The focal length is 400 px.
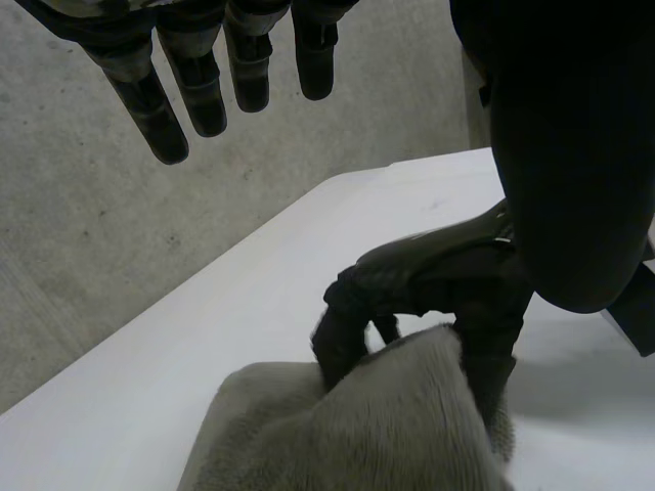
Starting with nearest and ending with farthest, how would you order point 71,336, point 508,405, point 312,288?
point 508,405
point 312,288
point 71,336

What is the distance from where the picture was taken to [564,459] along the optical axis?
22.4cm

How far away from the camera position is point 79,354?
0.590 m

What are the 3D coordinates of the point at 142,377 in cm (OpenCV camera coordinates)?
(-21.6, 15.0, 46.5)

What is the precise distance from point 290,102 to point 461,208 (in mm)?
518

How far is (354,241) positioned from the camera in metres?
0.579

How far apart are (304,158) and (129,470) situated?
28.60 inches

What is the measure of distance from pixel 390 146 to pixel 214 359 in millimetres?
925

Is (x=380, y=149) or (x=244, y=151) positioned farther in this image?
(x=380, y=149)

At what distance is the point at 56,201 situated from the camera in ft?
1.864

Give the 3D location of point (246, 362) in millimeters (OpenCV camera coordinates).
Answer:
(-85, 117, 412)

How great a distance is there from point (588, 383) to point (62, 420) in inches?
20.23

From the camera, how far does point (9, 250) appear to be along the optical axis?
52.8 cm

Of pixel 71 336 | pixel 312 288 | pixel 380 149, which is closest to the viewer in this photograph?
pixel 312 288

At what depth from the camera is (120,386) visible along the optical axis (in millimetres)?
465

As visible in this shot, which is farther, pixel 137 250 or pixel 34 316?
pixel 137 250

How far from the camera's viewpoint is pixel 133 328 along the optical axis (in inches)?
23.90

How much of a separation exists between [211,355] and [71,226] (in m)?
0.316

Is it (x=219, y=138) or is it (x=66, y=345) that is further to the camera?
(x=219, y=138)

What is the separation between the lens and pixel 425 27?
4.445ft

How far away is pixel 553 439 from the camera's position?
23.7 centimetres

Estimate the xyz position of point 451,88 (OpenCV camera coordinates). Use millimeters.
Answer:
(465, -606, 1507)

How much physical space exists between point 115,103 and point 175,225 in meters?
0.213
